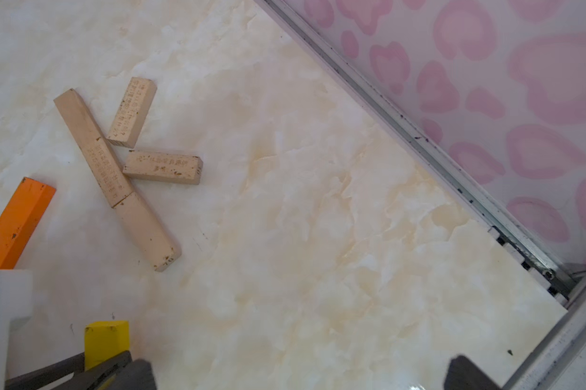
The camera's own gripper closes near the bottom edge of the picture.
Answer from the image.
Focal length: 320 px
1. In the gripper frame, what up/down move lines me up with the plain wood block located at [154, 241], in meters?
Down: 0.082 meters.
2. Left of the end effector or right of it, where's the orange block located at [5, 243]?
Left.
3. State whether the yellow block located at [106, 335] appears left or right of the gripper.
Left.
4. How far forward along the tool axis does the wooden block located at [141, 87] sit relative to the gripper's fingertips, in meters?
0.306 meters.
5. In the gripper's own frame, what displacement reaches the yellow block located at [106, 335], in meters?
Left: 0.149 meters / down: 0.116 meters / forward: 0.114 meters.
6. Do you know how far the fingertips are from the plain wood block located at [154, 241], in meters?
0.244 meters.
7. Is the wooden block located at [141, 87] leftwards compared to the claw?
Yes.
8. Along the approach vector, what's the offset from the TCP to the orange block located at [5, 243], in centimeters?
19.0 centimeters.
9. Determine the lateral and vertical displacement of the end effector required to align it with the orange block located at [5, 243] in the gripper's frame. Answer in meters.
Left: 0.280 meters / down: 0.087 meters.
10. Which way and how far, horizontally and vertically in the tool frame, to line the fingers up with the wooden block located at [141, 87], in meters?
Left: 0.173 meters / up: 0.030 meters.
